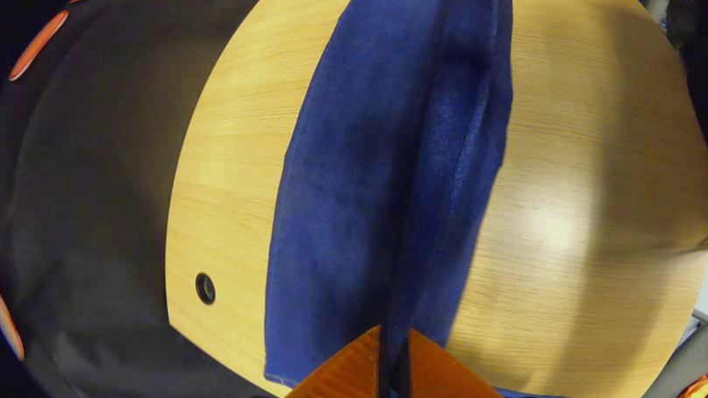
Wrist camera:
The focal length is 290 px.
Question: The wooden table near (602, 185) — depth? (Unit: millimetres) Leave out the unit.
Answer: 144

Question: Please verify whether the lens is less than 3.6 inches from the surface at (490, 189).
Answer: no

